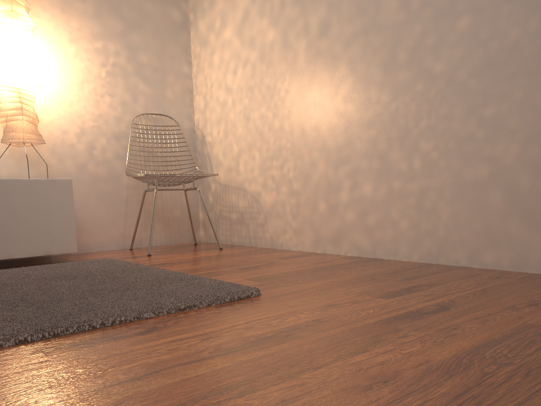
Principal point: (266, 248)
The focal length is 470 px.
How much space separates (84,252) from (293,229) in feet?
4.42

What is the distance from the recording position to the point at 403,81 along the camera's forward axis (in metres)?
2.04

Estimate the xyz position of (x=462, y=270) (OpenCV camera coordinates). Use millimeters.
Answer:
(759, 86, 1817)

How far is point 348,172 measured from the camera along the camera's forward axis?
7.64ft

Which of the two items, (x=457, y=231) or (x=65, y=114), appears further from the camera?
(x=65, y=114)

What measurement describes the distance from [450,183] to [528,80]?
45cm

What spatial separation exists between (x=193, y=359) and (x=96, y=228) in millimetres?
2338

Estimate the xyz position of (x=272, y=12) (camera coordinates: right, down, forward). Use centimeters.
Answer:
(3, -134, 265)

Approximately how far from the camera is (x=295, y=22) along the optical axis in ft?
8.28

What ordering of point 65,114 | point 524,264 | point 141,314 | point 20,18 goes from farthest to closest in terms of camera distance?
point 65,114
point 20,18
point 524,264
point 141,314

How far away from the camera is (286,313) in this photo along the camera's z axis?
1235 mm

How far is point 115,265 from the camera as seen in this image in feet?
7.02

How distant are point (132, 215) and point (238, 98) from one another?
1.05 metres

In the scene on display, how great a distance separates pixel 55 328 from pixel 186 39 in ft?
9.14

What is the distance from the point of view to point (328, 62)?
237cm

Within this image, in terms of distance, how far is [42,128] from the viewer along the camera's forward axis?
2764 millimetres

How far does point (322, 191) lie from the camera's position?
97.7 inches

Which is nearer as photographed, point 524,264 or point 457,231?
point 524,264

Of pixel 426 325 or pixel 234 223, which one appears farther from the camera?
pixel 234 223

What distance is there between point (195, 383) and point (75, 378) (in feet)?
0.72

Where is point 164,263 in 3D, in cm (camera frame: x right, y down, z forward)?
(-51, 7, 234)

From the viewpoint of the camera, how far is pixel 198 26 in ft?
10.7

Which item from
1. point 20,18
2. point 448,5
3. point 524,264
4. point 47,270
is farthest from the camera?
point 20,18
